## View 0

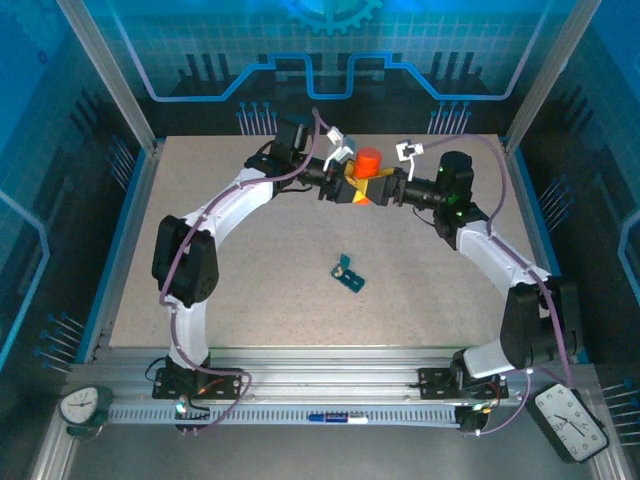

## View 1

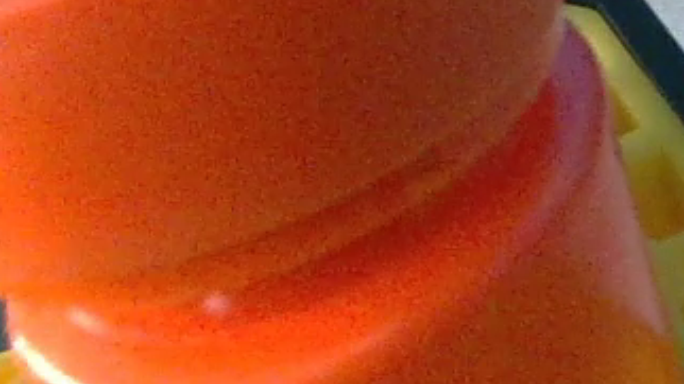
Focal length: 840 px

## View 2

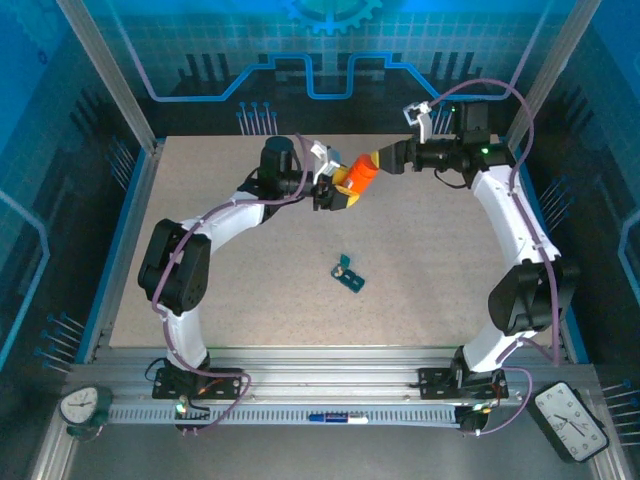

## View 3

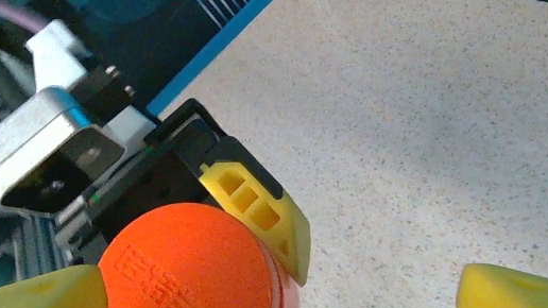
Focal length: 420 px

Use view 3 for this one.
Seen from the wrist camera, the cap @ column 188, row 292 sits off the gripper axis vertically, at 1.1cm down.
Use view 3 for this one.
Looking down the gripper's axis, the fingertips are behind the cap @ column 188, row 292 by 0.8cm.
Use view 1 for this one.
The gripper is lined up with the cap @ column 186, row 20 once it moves 1.3cm left and 5.6cm up.
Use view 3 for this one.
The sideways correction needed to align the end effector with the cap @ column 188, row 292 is 2.3cm left.
